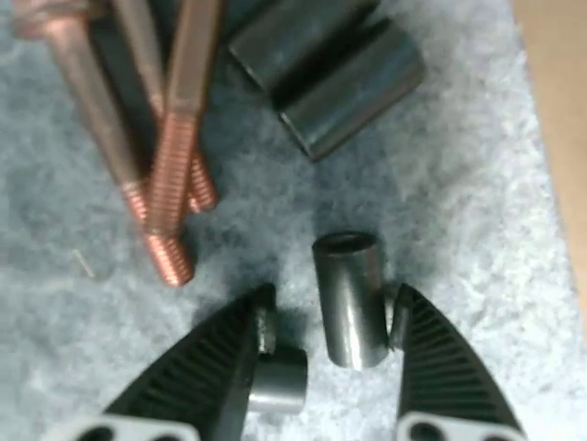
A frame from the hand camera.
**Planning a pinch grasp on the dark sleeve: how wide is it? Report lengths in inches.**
0.7

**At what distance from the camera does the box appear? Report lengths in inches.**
4.2

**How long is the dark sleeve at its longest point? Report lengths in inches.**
1.5

